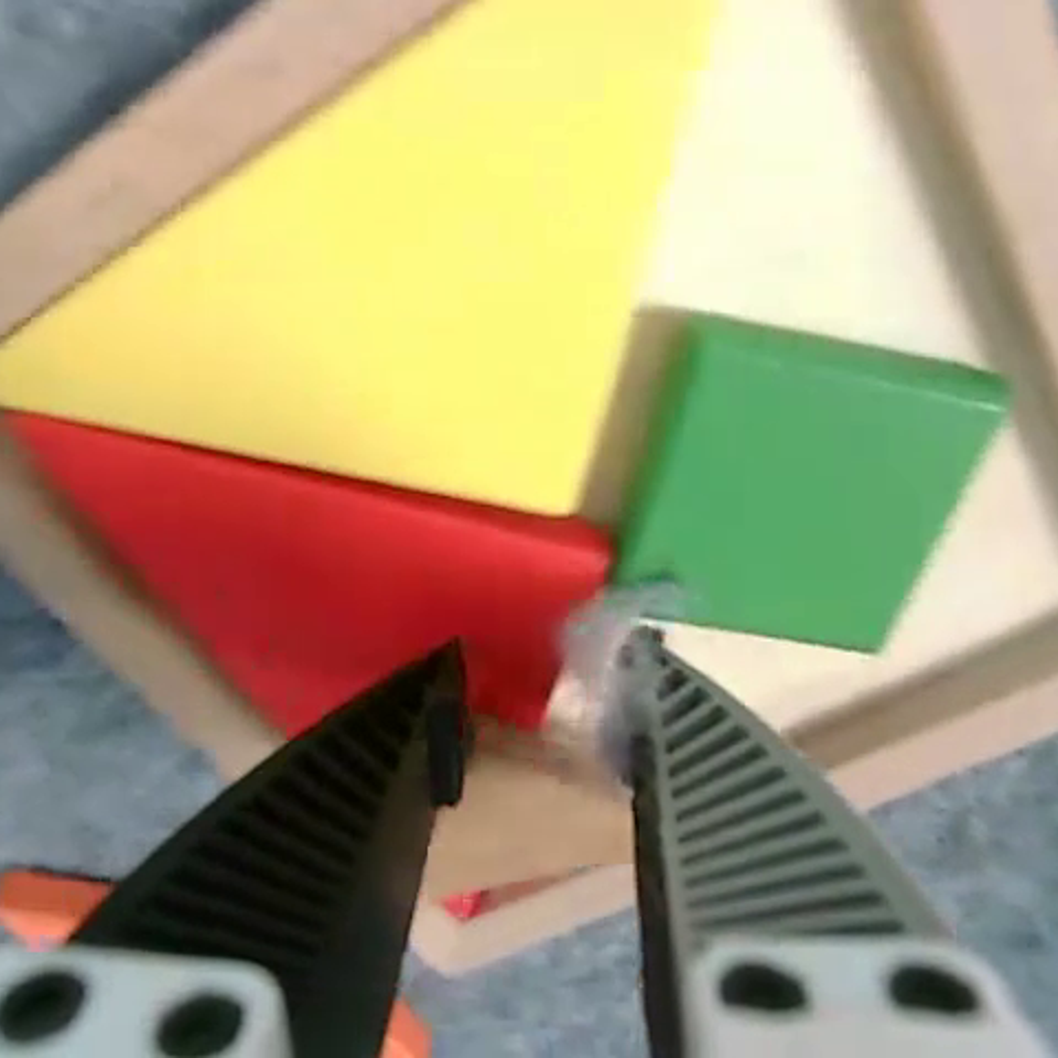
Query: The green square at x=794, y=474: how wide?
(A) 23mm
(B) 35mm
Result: B
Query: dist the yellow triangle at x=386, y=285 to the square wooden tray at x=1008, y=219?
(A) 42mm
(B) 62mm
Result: B
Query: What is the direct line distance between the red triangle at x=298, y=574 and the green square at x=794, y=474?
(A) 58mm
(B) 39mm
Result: A
